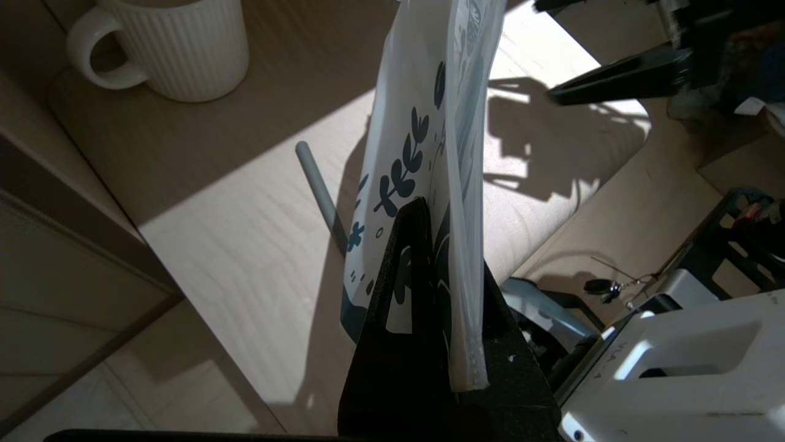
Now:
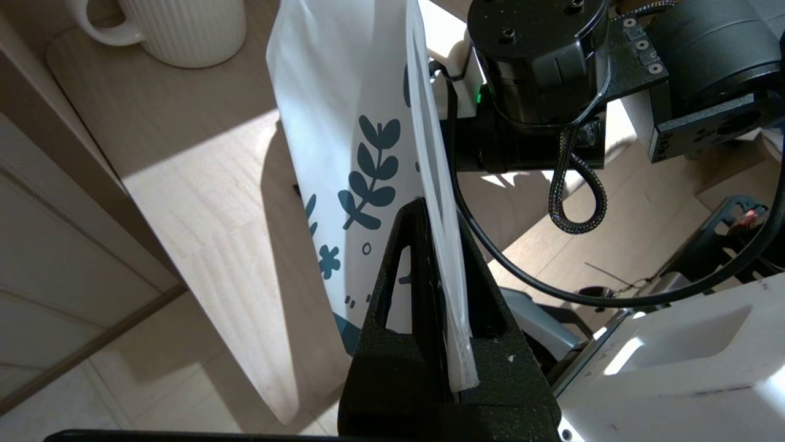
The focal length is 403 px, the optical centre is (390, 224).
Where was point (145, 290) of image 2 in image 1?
[153, 292]
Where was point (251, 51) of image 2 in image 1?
[256, 77]
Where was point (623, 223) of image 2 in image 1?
[623, 201]
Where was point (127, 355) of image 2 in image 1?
[142, 355]
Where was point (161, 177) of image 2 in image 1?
[177, 222]
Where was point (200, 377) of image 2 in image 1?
[214, 374]
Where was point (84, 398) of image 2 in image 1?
[103, 399]
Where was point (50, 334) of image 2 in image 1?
[66, 343]
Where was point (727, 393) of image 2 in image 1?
[739, 417]
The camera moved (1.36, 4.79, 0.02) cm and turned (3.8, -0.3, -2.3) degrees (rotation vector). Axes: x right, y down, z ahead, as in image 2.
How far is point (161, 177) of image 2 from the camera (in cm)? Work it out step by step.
In image 1: (177, 222)
Lens distortion: small
Without the rotation = (177, 222) rotated by (-3.8, 0.3, 2.3) degrees = (179, 240)
Disparity in y = 240 − 177 = 63 px
Pixels from centre = 240 − 224 = 16 px
Depth = (focal length × move down − pixels from centre × move ahead) / disparity = (403 × 4.79 − 16 × 0.02) / 63 = (1930.37 − 0.32) / 63 = 1930.05 / 63 = 30.6 cm
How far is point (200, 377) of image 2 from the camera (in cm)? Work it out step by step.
In image 1: (214, 374)
Lens distortion: small
Without the rotation = (214, 374) rotated by (-3.8, 0.3, 2.3) degrees = (205, 397)
Disparity in y = 397 − 377 = 20 px
Pixels from centre = 397 − 224 = 173 px
Depth = (focal length × move down − pixels from centre × move ahead) / disparity = (403 × 4.79 − 173 × 0.02) / 20 = (1930.37 − 3.46) / 20 = 1926.91 / 20 = 96.3 cm
